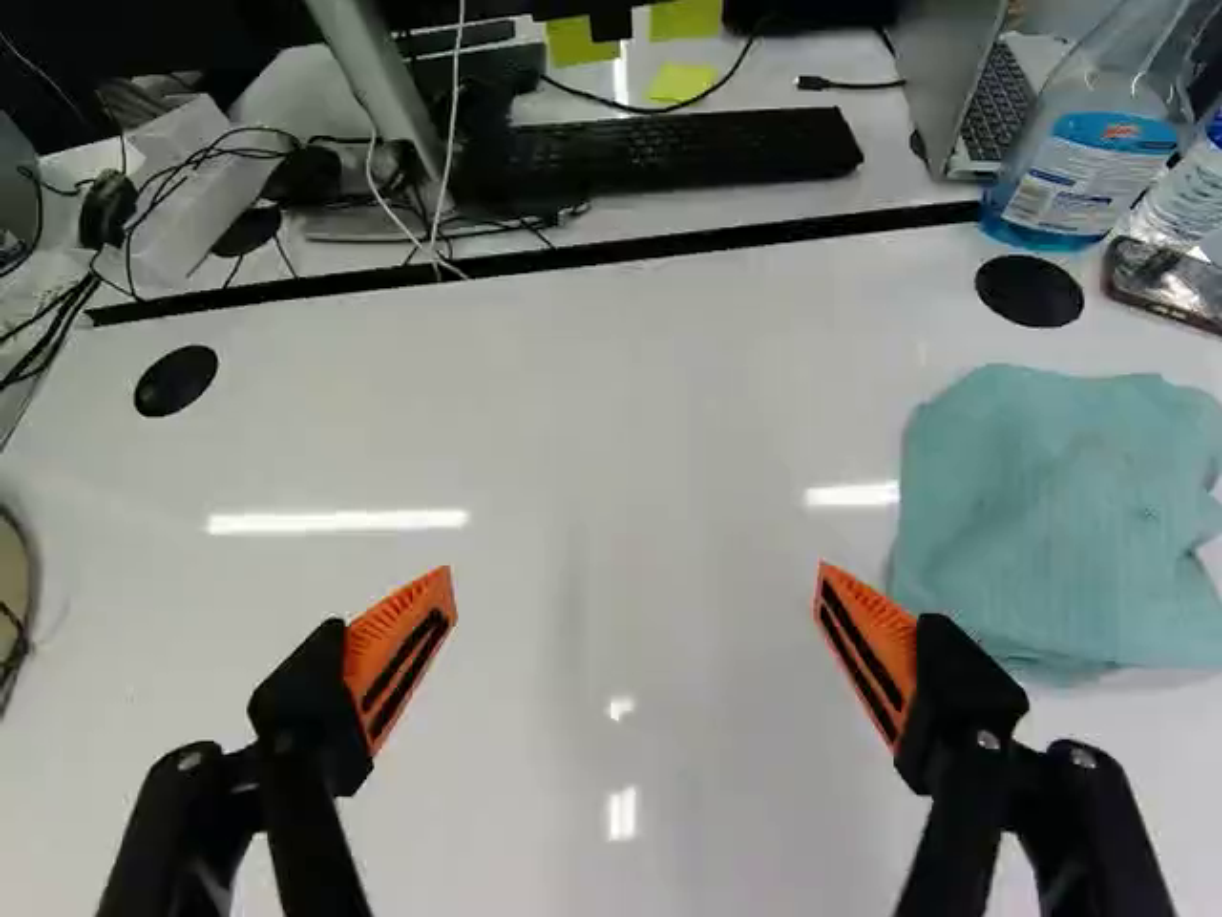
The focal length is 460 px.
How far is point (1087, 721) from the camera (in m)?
0.263
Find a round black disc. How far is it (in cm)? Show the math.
Pixel: (1028, 291)
Edges: (976, 292), (1081, 292)
Apparent span = 1081 - 976 = 105 px
True span ≈ 9.3 cm
Distance = focal length * true span / apparent span = 460 * 9.3 / 105 = 40.7 cm
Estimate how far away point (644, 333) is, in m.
0.428
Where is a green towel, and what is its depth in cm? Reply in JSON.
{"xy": [1058, 507], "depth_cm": 28.1}
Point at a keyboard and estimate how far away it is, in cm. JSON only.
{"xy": [583, 161], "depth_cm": 49.6}
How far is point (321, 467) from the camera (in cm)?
39.5
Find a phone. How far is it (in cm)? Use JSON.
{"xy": [1142, 277], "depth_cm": 38.9}
